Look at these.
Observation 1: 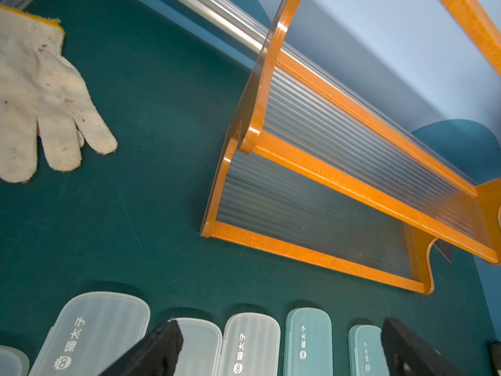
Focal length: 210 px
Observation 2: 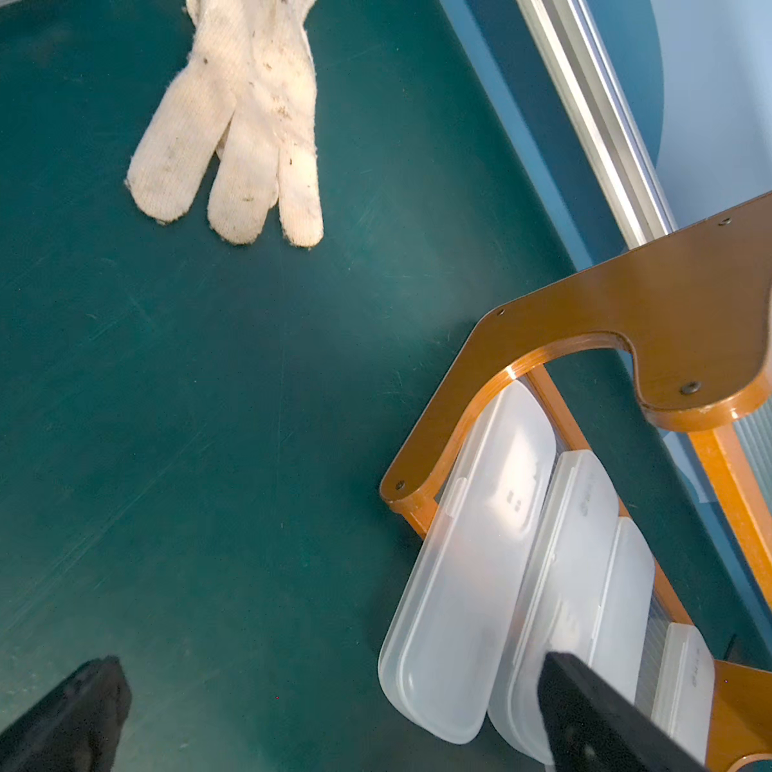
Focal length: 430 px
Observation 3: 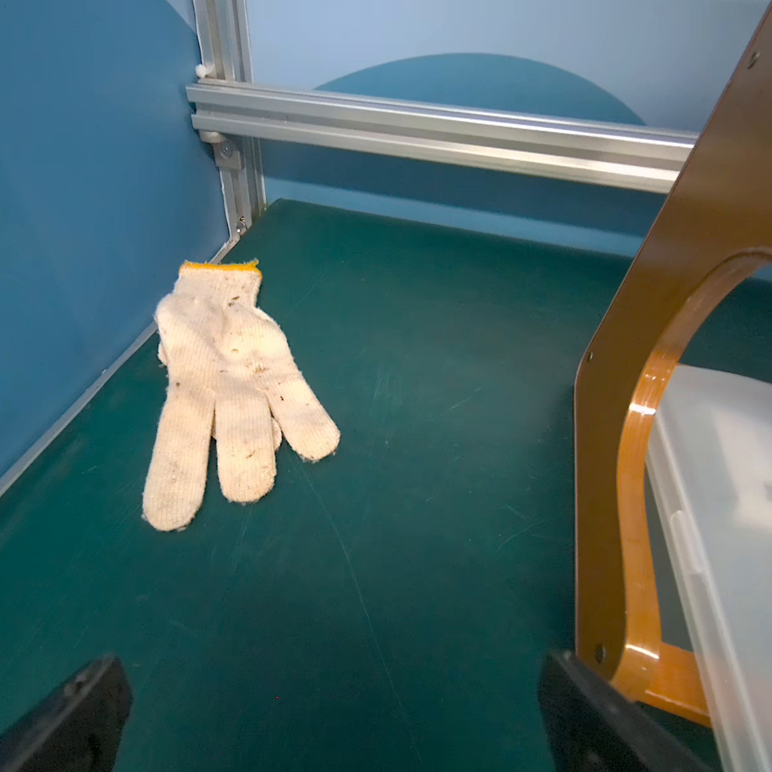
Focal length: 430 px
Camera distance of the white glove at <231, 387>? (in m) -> The distance between the lens and the white glove at <231, 387> is 0.244 m.
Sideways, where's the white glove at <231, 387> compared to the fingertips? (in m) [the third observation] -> Measured sideways from the fingers, the position of the white glove at <231, 387> is 0.058 m left.
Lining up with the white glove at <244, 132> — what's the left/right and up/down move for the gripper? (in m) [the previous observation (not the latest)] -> The lateral and vertical move bringing the gripper in line with the white glove at <244, 132> is 0.047 m left and 0.110 m up.
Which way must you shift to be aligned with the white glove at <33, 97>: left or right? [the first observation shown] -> To grasp the white glove at <33, 97>, the jaws have to slide left.
